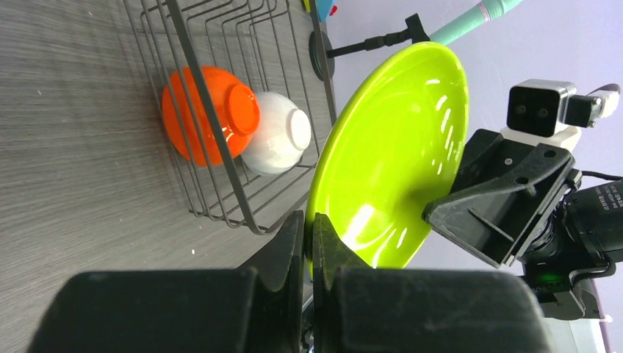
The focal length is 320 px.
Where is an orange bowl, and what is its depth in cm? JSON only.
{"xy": [234, 101], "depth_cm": 31.9}
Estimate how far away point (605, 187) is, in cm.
27.2
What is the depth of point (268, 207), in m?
0.509
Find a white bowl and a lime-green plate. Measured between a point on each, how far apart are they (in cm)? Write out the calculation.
White bowl: at (271, 154), depth ≈ 40.9 cm
Lime-green plate: at (390, 158), depth ≈ 19.3 cm
Difference across the image ≈ 10.1 cm
Depth difference = 40.9 − 19.3 = 21.6 cm
Straight-line distance = √(difference across the image² + depth difference²) = √(10.1² + 21.6²) = 23.8 cm
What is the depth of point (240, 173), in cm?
44.9
